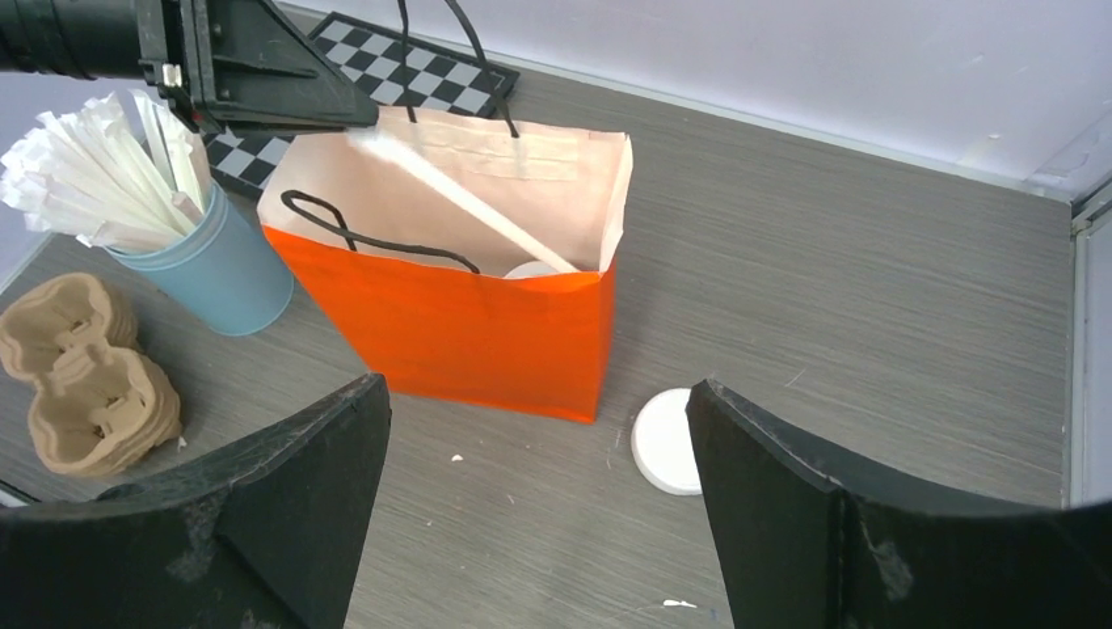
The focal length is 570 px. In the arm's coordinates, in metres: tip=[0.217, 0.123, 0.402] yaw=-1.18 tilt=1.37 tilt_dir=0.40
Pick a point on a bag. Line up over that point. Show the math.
Bag: pixel (476, 337)
Where the gripper would land: (570, 553)
Gap right in the image ~ -0.058 m
Gap up in the image ~ 0.124 m
Image right, in the arm's axes = (cos(yaw), sin(yaw)) = (cos(-1.18), sin(-1.18)) = (0.381, -0.925)
Image up, in the arm's axes = (-sin(yaw), cos(yaw)) = (0.925, 0.381)
Move = gap right * image right + gap up * image up = -0.058 * (0.381, -0.925) + 0.124 * (0.925, 0.381) = (0.093, 0.101) m
New position = tip + move = (0.217, 0.123) + (0.093, 0.101) = (0.310, 0.224) m
Distance to move = sqrt(0.093**2 + 0.101**2) = 0.137 m
Lined up already (within 0.02 m)? 0.137 >= 0.02, so no
